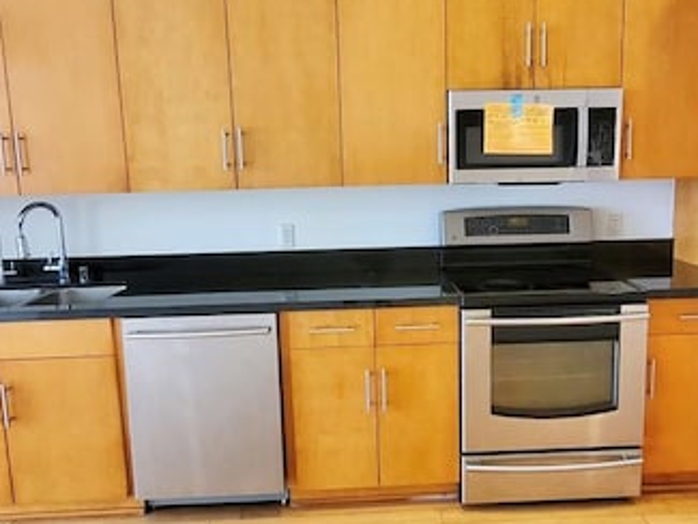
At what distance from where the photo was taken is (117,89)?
7.96ft

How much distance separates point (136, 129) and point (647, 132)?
2101 millimetres

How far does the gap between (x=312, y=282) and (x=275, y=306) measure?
409 millimetres

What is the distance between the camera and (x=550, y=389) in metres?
2.35

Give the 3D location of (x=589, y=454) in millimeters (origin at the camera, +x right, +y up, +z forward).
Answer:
(967, -761, 2364)

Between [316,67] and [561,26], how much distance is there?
1.00 metres

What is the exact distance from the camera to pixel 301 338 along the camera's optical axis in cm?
237

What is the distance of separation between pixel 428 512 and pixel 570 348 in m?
0.87

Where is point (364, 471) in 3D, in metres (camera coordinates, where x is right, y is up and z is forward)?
(0.07, -0.83, 2.46)

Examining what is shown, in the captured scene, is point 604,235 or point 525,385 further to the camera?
point 604,235

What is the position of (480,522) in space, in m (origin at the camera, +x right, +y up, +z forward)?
(0.52, -1.01, 2.37)

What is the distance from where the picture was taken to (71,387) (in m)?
2.42

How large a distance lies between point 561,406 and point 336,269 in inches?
46.0

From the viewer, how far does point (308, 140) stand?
96.5 inches

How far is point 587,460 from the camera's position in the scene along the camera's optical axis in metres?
2.37

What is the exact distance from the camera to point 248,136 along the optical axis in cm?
245

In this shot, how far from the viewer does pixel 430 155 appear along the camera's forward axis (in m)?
2.45

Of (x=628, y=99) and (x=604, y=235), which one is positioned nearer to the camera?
(x=628, y=99)

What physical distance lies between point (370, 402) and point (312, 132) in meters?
1.11

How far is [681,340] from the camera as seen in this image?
90.6 inches
